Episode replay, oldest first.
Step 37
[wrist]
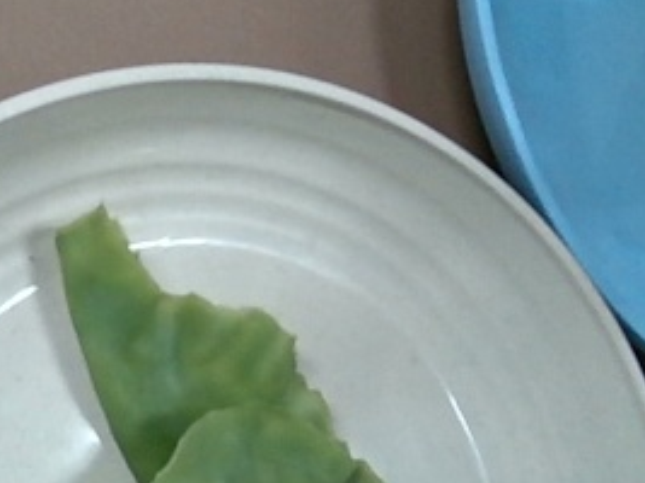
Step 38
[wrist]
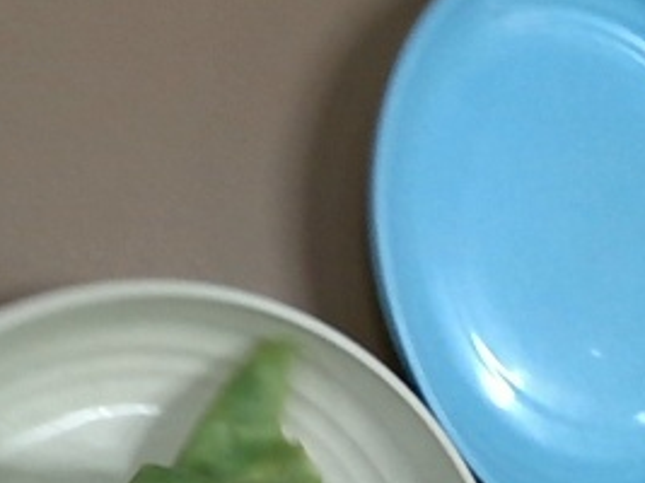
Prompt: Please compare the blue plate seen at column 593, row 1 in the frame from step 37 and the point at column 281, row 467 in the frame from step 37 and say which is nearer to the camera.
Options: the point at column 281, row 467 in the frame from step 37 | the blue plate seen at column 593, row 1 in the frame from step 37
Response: the point at column 281, row 467 in the frame from step 37

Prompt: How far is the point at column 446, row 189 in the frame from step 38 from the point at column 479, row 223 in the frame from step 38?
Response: 1.6 cm.

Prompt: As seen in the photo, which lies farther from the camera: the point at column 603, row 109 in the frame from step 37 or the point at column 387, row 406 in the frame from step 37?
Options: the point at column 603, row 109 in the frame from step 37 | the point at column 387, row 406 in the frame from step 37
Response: the point at column 603, row 109 in the frame from step 37

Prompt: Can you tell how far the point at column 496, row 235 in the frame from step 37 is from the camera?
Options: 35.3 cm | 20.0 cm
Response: 20.0 cm

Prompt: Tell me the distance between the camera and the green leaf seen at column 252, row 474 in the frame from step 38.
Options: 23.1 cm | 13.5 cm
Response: 23.1 cm

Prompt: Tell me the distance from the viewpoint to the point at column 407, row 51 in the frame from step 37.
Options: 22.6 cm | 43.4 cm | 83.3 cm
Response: 22.6 cm

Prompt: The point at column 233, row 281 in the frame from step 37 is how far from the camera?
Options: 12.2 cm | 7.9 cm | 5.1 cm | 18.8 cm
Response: 18.8 cm

